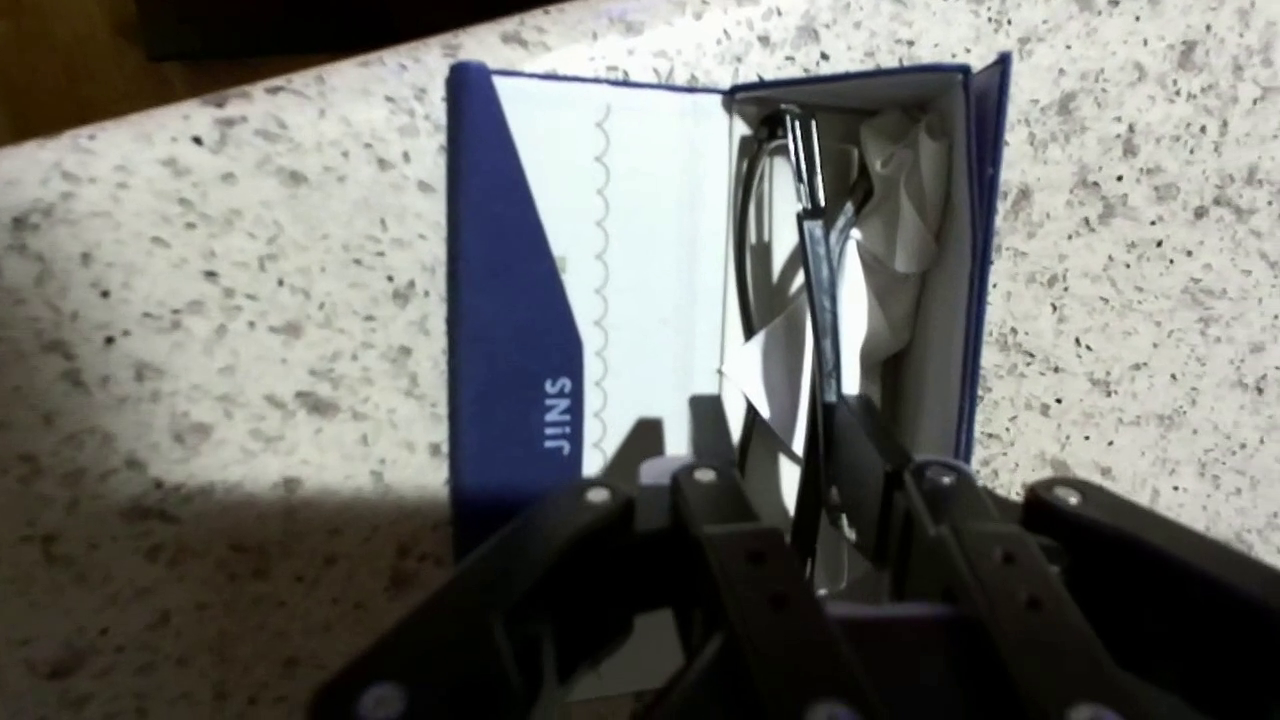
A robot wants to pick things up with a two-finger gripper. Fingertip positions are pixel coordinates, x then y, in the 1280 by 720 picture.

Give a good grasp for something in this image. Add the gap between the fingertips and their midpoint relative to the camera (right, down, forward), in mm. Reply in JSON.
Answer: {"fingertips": [[623, 407], [653, 500]], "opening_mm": 29, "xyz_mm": [-2, 26, 206]}

